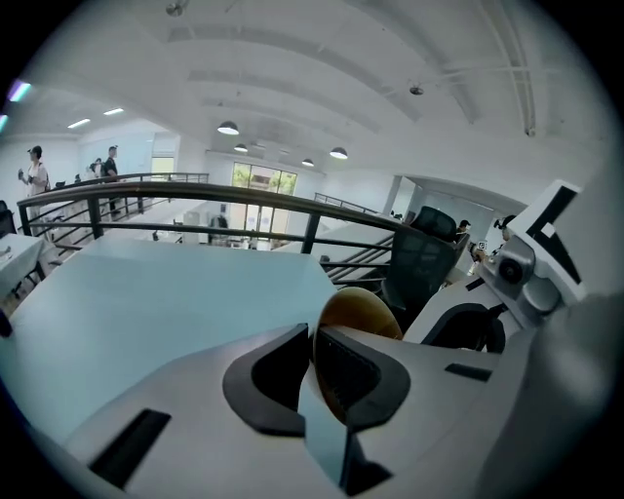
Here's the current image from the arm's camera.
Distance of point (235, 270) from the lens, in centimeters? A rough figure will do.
Roughly 52 cm from the viewpoint.
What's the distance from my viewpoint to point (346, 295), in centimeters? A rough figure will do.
Its depth is about 13 cm.
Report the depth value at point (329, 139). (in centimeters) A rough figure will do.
I'd estimate 488 cm.
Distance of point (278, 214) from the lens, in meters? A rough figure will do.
Maybe 6.89 m.
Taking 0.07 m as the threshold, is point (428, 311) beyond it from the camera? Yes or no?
Yes
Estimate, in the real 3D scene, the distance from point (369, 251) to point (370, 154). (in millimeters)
They're about 3361 mm apart.
